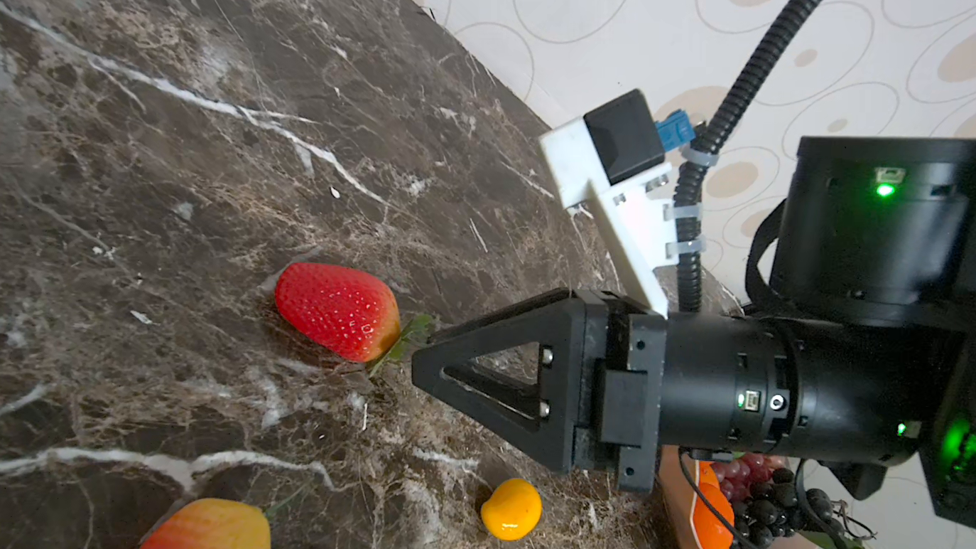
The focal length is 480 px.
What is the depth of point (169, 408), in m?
0.181
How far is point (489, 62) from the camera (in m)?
0.462
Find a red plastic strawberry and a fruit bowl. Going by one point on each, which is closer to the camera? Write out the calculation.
Red plastic strawberry: at (335, 304), depth ≈ 21.8 cm
Fruit bowl: at (676, 499), depth ≈ 33.9 cm
Comparison: 21.8 < 33.9
Closer: red plastic strawberry
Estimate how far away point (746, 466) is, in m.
0.433
